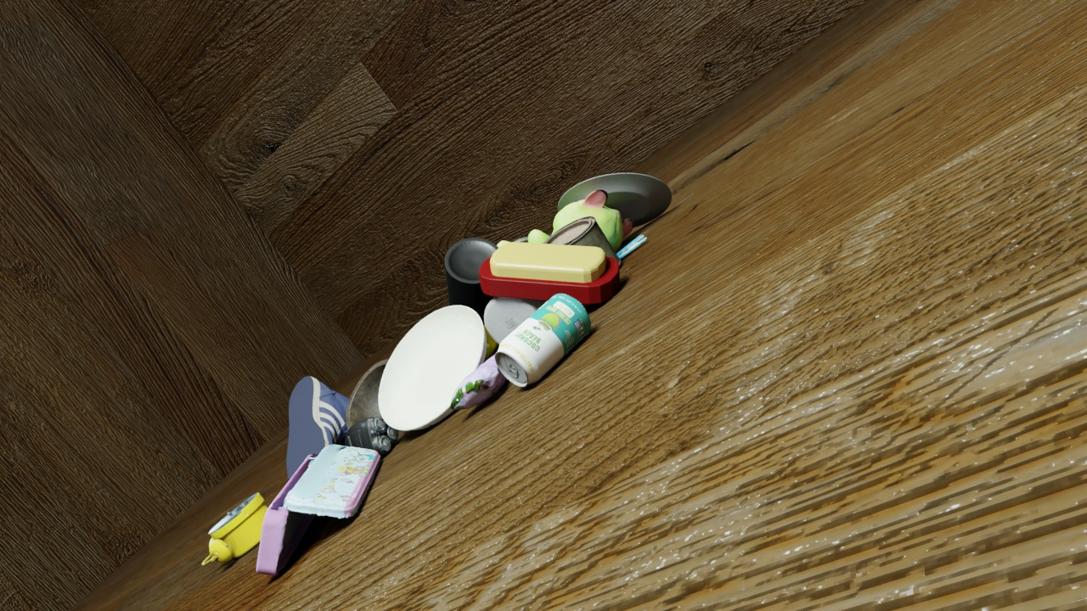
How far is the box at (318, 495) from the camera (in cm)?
88.7
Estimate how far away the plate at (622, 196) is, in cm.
121.8
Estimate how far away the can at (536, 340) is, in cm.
80.4
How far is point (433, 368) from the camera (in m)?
1.00
